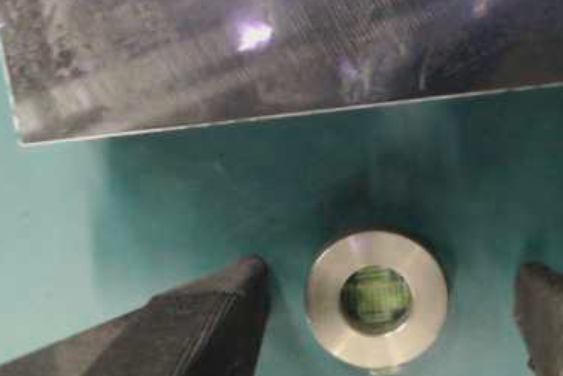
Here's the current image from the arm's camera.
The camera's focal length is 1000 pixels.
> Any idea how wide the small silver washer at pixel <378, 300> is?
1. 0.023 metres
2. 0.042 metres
1
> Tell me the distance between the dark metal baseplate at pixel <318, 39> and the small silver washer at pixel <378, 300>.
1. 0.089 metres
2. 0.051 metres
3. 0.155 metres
2
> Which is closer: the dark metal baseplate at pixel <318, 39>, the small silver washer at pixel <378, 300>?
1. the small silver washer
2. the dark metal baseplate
2
